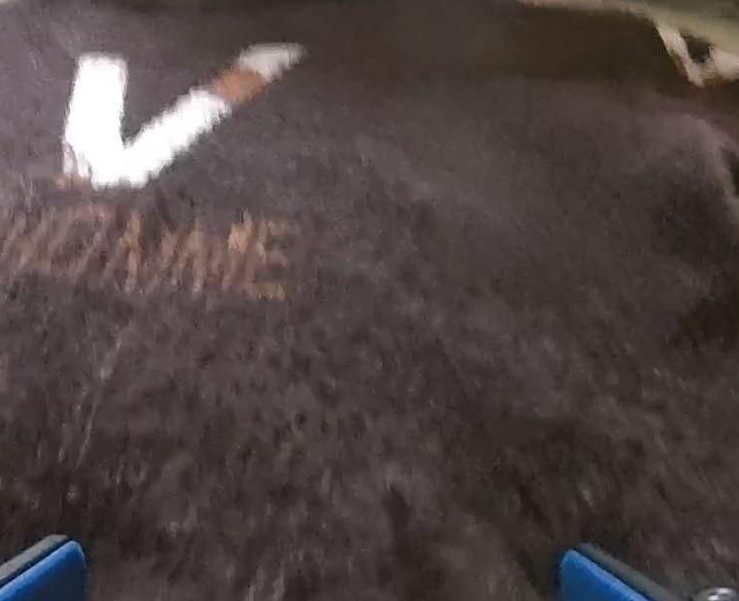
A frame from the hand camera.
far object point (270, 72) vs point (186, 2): point (186, 2)
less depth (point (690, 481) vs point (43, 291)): point (690, 481)
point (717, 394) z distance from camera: 168 mm
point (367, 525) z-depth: 143 mm
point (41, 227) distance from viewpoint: 212 mm
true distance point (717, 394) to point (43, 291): 180 mm
